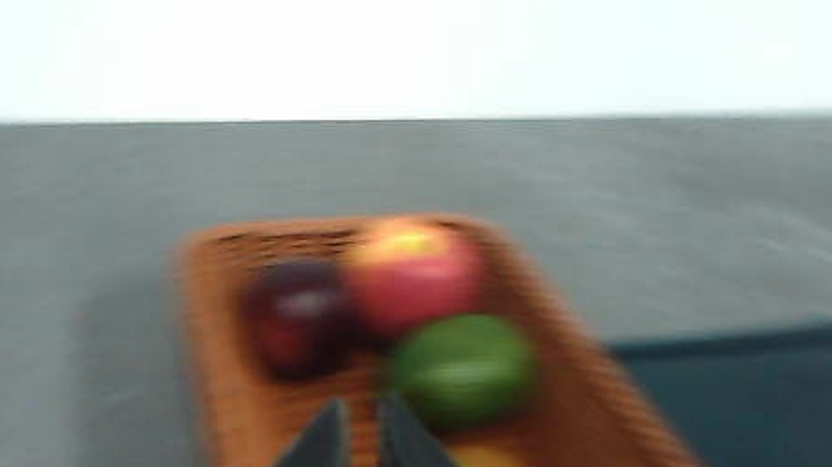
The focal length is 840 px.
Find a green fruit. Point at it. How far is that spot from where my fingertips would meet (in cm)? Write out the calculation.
Where the fingertips would meet: at (371, 423), depth: about 12.3 cm
Green fruit: at (463, 370), depth: about 40.3 cm
Forward = object depth - fingertip depth = 40.3 - 12.3 = 28.0 cm
Right of the fingertips: about 4.7 cm
Down from the fingertips: about 4.1 cm
Distance = sqrt(forward^2 + right^2 + down^2) = sqrt(28.0^2 + 4.7^2 + 4.1^2) = 28.7 cm
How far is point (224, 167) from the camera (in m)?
0.68
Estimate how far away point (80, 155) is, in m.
0.67
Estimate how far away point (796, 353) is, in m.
0.54
